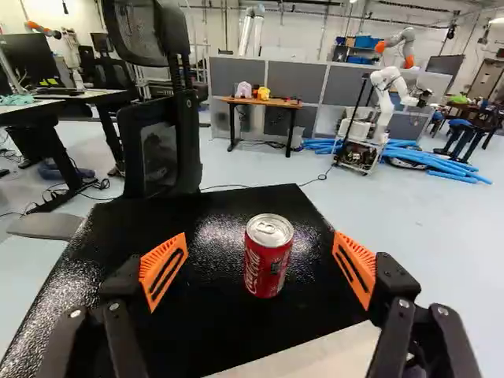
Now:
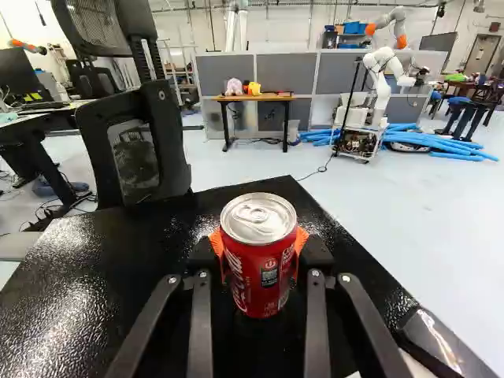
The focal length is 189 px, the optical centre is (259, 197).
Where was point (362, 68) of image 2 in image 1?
[369, 85]
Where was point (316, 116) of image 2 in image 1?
[321, 126]
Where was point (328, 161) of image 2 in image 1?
[329, 170]
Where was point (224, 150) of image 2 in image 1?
[228, 149]
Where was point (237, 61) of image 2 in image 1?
[249, 65]
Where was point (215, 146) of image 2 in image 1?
[220, 146]
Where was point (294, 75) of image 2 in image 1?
[303, 84]
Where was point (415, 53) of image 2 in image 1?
[420, 75]
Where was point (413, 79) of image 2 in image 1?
[416, 99]
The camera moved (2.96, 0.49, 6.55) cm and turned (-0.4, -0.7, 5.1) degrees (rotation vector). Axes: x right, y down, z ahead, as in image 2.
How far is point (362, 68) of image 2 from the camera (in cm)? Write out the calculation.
Same point in image 1: (369, 85)
Lens distortion: small
Without the rotation = (369, 85) rotated by (0.4, 0.7, -5.1) degrees = (362, 73)
Parallax in y = 73 - 68 = 5 px, too small to triangulate
Estimated depth ≈ 238.4 cm
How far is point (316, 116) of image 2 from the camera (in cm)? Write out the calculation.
Same point in image 1: (321, 126)
Lens distortion: small
Without the rotation = (321, 126) rotated by (0.4, 0.7, -5.1) degrees = (317, 119)
Parallax in y = 119 - 116 = 3 px, too small to triangulate
Estimated depth ≈ 292.8 cm
